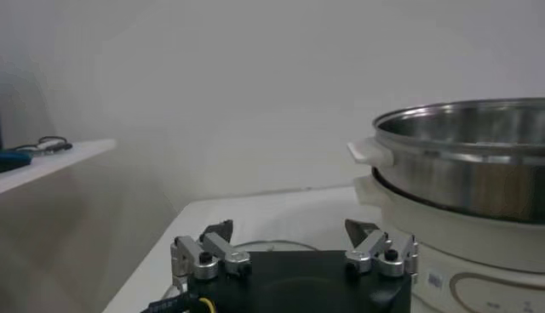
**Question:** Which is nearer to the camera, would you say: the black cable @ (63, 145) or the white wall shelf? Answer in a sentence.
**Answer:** Of the black cable @ (63, 145) and the white wall shelf, nearest the camera position is the white wall shelf.

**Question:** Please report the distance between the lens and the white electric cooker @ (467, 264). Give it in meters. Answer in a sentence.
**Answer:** The white electric cooker @ (467, 264) has a depth from the camera of 0.279 metres.

